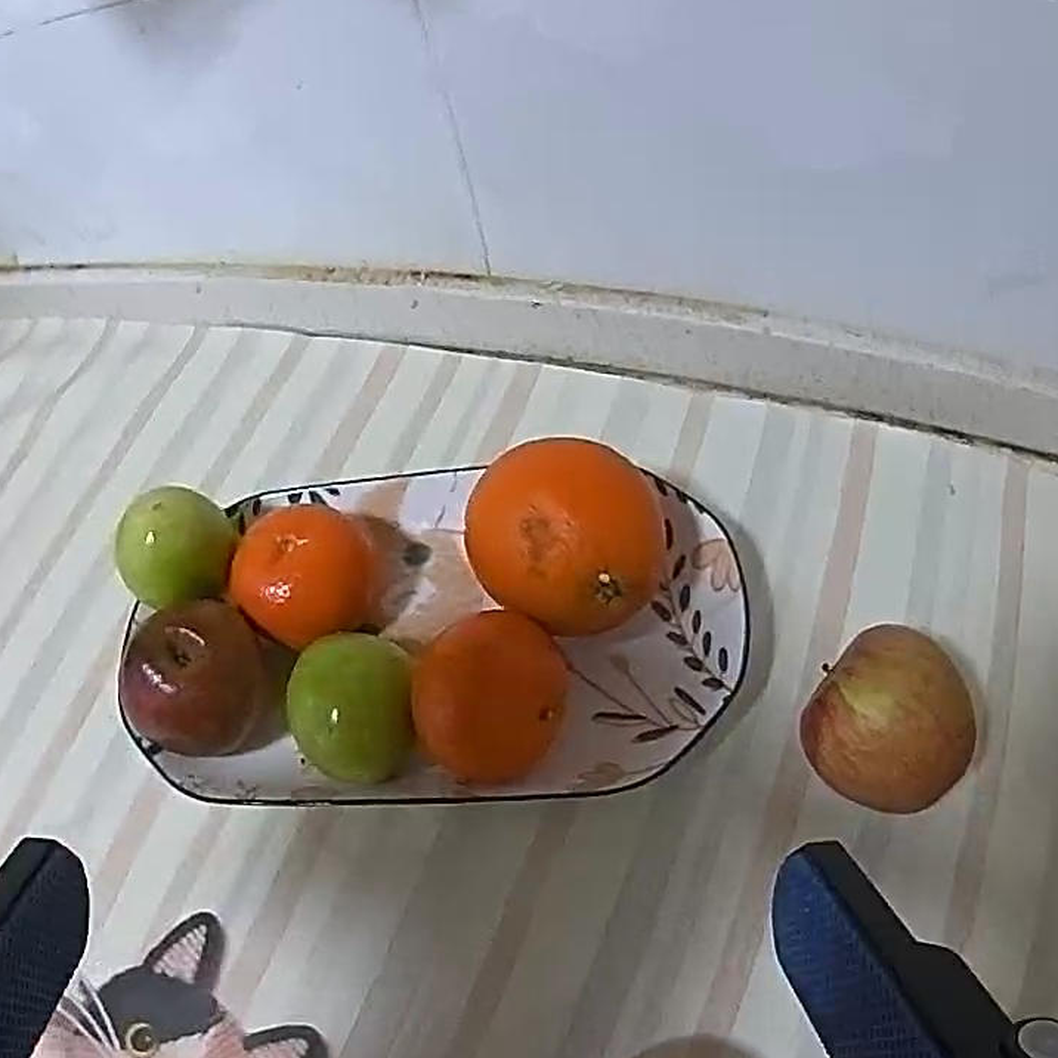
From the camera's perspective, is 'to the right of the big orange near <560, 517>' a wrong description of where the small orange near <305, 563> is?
yes
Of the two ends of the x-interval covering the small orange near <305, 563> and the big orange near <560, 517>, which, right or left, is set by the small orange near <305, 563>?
left
